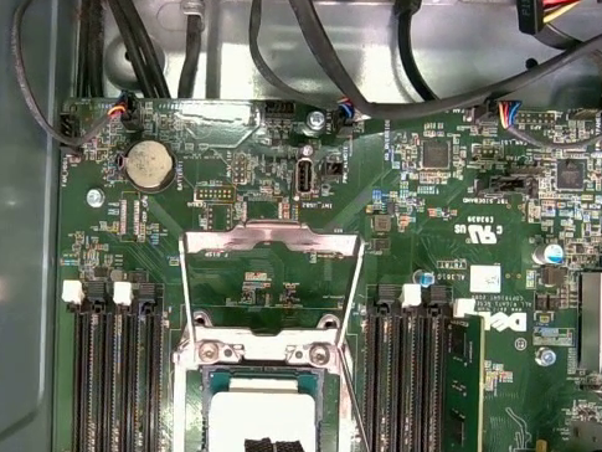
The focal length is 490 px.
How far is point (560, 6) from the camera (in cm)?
17.5
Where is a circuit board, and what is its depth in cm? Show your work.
Pixel: (454, 207)
Edge pixels: (56, 319), (577, 327)
Apparent size = sqrt((577 - 56)**2 + (327 - 319)**2) = 521 px
Physical size ~ 22.3 cm
Depth = focal length * physical size / apparent size = 490 * 22.3 / 521 = 21.0 cm
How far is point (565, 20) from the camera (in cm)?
22.4
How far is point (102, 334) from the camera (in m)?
0.208
